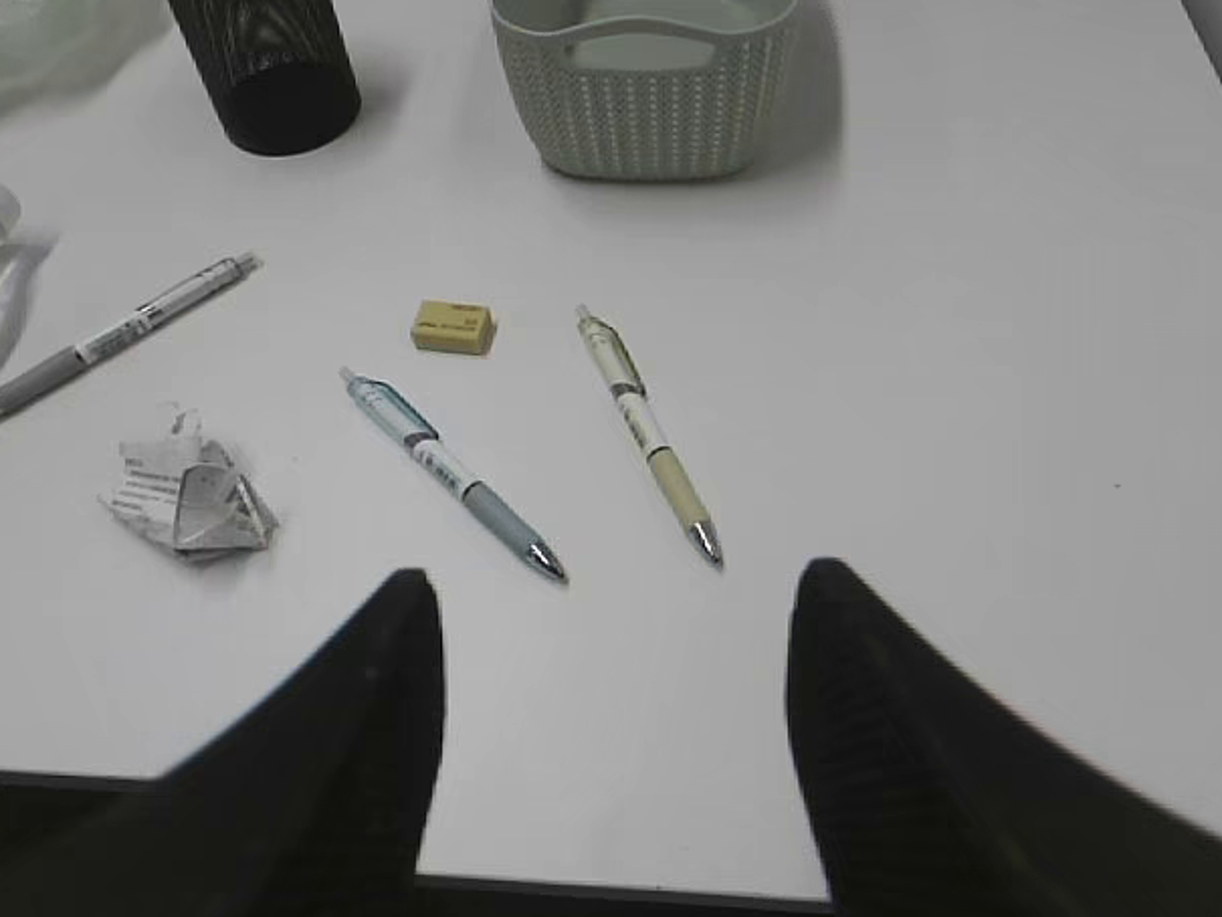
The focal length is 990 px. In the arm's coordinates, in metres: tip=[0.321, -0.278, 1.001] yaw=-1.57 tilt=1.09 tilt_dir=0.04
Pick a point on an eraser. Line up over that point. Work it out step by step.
Eraser: pixel (453, 324)
Spot straight below the gripper: below the picture
Gap right in the picture ≈ -0.086 m
Gap up in the picture ≈ 0.260 m
Picture right, in the arm's axes = (cos(yaw), sin(yaw)) = (cos(-1.57), sin(-1.57)) = (0.001, -1.000)
Picture up, in the arm's axes = (-sin(yaw), cos(yaw)) = (1.000, 0.001)
Move = gap right × picture right + gap up × picture up = -0.086 × (0.001, -1.000) + 0.260 × (1.000, 0.001) = (0.260, 0.086) m
New position = tip + move = (0.321, -0.278) + (0.260, 0.086) = (0.581, -0.192) m
Distance to move = √(0.260² + 0.086²) = 0.274 m
Lined up before the move (within 0.02 m)? 0.274 ≥ 0.02, so no
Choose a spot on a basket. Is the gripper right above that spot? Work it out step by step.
Basket: pixel (643, 79)
Spot straight below the gripper: below the picture
Gap right in the picture ≈ 0.005 m
Gap up in the picture ≈ 0.349 m
Picture right, in the arm's axes = (cos(yaw), sin(yaw)) = (cos(-1.57), sin(-1.57)) = (0.001, -1.000)
Picture up, in the arm's axes = (-sin(yaw), cos(yaw)) = (1.000, 0.001)
Move = gap right × picture right + gap up × picture up = 0.005 × (0.001, -1.000) + 0.349 × (1.000, 0.001) = (0.349, -0.005) m
New position = tip + move = (0.321, -0.278) + (0.349, -0.005) = (0.670, -0.283) m
Distance to move = √(0.349² + (-0.005)²) = 0.349 m
Lined up (within 0.02 m)? 0.349 ≥ 0.02, so no
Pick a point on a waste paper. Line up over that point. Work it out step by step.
Waste paper: pixel (186, 499)
Spot straight below the gripper: below the picture
Gap right in the picture ≈ -0.174 m
Gap up in the picture ≈ 0.159 m
Picture right, in the arm's axes = (cos(yaw), sin(yaw)) = (cos(-1.57), sin(-1.57)) = (0.001, -1.000)
Picture up, in the arm's axes = (-sin(yaw), cos(yaw)) = (1.000, 0.001)
Move = gap right × picture right + gap up × picture up = -0.174 × (0.001, -1.000) + 0.159 × (1.000, 0.001) = (0.159, 0.174) m
New position = tip + move = (0.321, -0.278) + (0.159, 0.174) = (0.480, -0.104) m
Distance to move = √(0.159² + 0.174²) = 0.236 m
Lined up before the move (within 0.02 m)? 0.236 ≥ 0.02, so no
